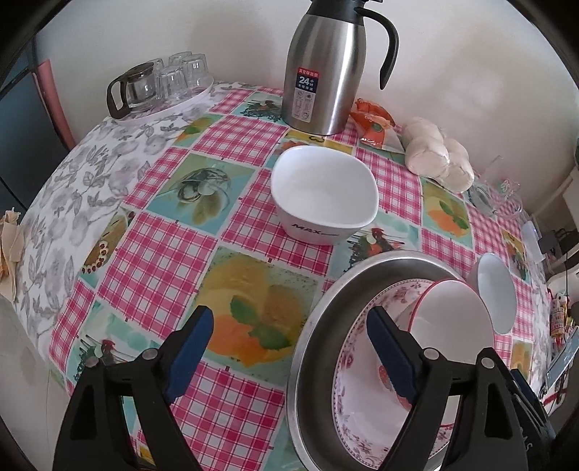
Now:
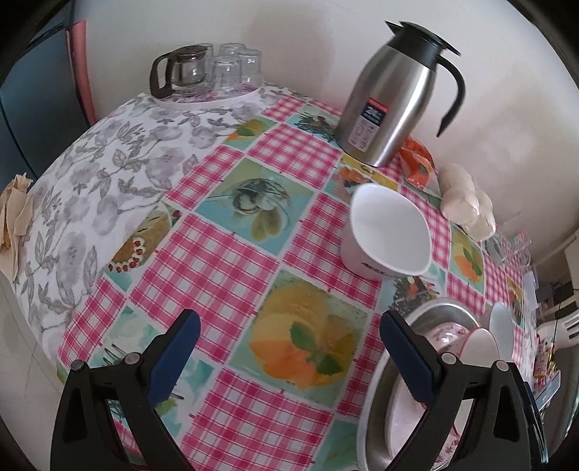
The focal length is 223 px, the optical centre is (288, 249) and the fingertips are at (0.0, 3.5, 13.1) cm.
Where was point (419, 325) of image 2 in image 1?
[366, 283]
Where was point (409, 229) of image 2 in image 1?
[354, 185]
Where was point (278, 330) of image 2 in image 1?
[218, 306]
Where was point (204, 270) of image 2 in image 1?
[152, 258]
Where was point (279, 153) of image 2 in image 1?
[222, 141]
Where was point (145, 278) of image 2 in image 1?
[108, 273]
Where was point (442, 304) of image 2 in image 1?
[400, 258]
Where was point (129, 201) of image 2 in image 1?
[96, 213]
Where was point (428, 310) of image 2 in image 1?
[378, 265]
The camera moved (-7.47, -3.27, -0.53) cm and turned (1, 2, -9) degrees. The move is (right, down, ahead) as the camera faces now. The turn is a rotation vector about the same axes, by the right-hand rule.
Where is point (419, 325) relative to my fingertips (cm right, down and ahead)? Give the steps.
In image 1: (366, 283)
Lens distortion: too large to triangulate
Depth ≈ 17.8 cm
Right of the camera ≈ 12.6 cm
Down from the camera ≈ 7.3 cm
Offset = (right, down, depth) - fingertips = (12.6, 7.3, 17.8) - (0.0, 3.5, 13.1) = (12.6, 3.8, 4.7) cm
Between the fingers? no
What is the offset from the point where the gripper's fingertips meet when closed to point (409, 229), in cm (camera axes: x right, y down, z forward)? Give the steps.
In image 1: (354, 185)
Lens distortion: too large to triangulate
Depth ≈ 25.3 cm
Right of the camera ≈ 15.4 cm
Down from the camera ≈ -2.5 cm
Offset = (right, down, depth) - fingertips = (15.4, -2.5, 25.3) - (0.0, 3.5, 13.1) = (15.4, -6.0, 12.2) cm
Between the fingers? no
